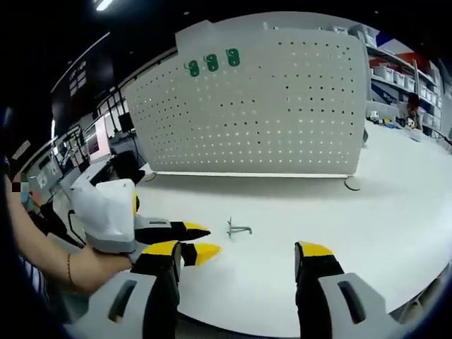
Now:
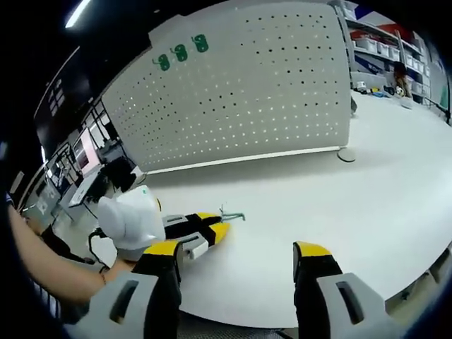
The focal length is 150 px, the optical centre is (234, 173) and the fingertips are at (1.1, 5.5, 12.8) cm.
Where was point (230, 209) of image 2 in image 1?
[238, 222]
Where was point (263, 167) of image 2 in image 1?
[273, 186]
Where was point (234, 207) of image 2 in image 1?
[241, 221]
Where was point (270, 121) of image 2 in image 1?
[286, 143]
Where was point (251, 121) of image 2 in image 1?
[269, 140]
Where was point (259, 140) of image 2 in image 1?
[273, 159]
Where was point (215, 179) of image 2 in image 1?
[224, 190]
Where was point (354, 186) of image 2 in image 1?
[356, 213]
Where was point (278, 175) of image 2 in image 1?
[286, 195]
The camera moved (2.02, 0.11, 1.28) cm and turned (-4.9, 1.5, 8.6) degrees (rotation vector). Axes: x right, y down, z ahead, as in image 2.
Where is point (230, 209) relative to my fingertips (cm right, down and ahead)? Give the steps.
In image 1: (238, 222)
Lens distortion: small
Corrected for the turn = (238, 222) rotated by (4.9, -1.5, -8.6) degrees = (240, 207)
Shift in x = 240 - 230 = 10 px
Pixels from centre = 240 - 234 = 6 px
Depth = (focal length * move right - pixels from centre * move ahead) / shift = (150 * 2.02 - 6 * 1.28) / 10 = (303 - 7.68) / 10 = 295.32 / 10 = 29.5 cm
Right of the camera ~ -0.9 cm
Down from the camera ~ 7.2 cm
Offset = (right, down, depth) - fingertips = (-0.9, 7.2, 29.5) - (1.1, 5.5, 12.8) = (-2.0, 1.7, 16.7) cm
Between the fingers? no
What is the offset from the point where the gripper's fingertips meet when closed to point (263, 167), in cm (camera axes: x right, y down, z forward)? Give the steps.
In image 1: (273, 186)
Lens distortion: small
Corrected for the turn = (273, 186) rotated by (4.9, -1.5, -8.6) degrees = (269, 168)
Shift in x = 269 - 263 = 6 px, too small to triangulate
Estimated depth ~ 35.7 cm
Right of the camera = (x - centre x) * depth / focal length = (263 - 234) * 35.7 / 150 = 6.9 cm
Down from the camera = (y - centre y) * depth / focal length = (167 - 173) * 35.7 / 150 = -1.4 cm
Offset = (right, down, depth) - fingertips = (6.9, -1.4, 35.7) - (1.1, 5.5, 12.8) = (5.8, -6.9, 22.9) cm
Between the fingers? no
